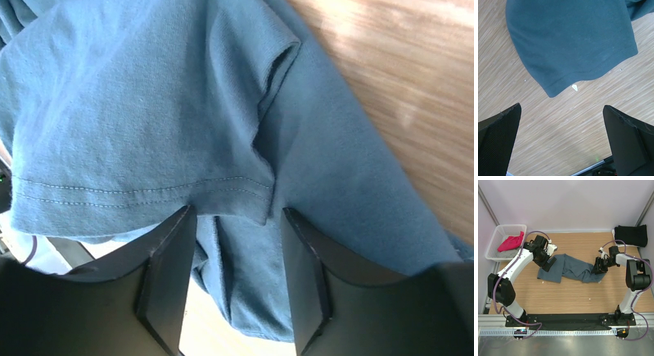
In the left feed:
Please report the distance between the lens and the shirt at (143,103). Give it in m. 0.129
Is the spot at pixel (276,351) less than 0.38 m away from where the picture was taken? Yep.
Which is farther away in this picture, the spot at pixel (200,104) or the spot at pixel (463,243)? spot at pixel (200,104)
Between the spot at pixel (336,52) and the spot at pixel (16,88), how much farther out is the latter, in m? 0.081
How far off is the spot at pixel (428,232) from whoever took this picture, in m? 0.106
